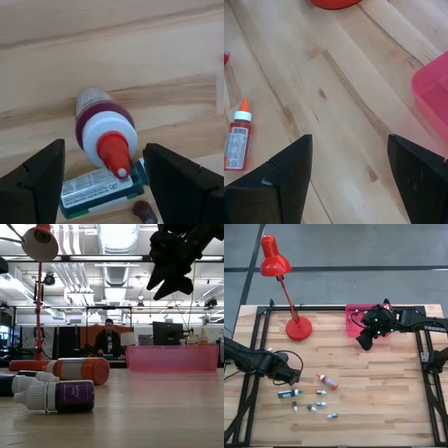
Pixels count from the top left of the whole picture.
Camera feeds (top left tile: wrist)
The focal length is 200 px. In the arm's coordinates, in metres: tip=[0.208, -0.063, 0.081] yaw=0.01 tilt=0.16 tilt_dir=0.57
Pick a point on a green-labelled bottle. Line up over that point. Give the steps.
Green-labelled bottle: pixel (96, 188)
Spot straight below the gripper: (106, 148)
Error right in the image ≈ 0.002 m
Error up in the image ≈ -0.060 m
Image right, in the arm's axes = (cos(yaw), sin(yaw)) = (cos(0.01), sin(0.01)) = (1.000, 0.010)
Image up, in the arm's axes = (-sin(yaw), cos(yaw)) = (-0.010, 1.000)
Move = error right × image right + error up × image up = 0.002 × (1.000, 0.010) + (-0.060) × (-0.010, 1.000) = (0.003, -0.060) m
Target = tip + move = (0.208, -0.063) + (0.003, -0.060) = (0.211, -0.123) m
Distance to move = √(0.003² + (-0.060)²) = 0.060 m
Lined up already (within 0.02 m)? 0.060 ≥ 0.02, so no
